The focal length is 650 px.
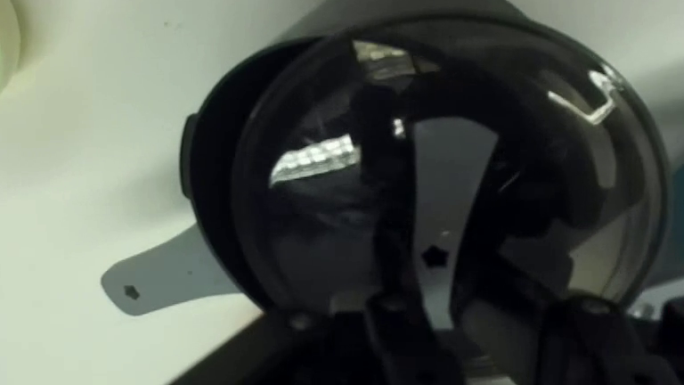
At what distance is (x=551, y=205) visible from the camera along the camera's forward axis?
6.62 inches

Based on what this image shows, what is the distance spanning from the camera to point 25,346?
1.194ft

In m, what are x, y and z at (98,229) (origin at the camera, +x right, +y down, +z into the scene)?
(-0.121, 0.018, 0.320)

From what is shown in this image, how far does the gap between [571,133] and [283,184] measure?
74mm

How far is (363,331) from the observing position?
5.03 inches

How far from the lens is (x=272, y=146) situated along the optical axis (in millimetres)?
173

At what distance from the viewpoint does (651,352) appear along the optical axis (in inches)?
4.52

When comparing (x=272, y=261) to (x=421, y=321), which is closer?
(x=421, y=321)

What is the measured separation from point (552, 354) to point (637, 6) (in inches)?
6.51

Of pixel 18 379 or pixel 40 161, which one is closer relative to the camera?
pixel 40 161

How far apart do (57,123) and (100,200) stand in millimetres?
41

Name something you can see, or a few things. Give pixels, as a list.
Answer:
- lid [450, 169]

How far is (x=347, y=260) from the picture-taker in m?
0.179

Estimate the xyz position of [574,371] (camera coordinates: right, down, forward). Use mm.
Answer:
(36, 28, 104)

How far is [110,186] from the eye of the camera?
30.8 cm

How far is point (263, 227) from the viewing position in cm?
18.3

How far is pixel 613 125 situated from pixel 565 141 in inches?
0.47

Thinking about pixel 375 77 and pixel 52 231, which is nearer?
pixel 375 77
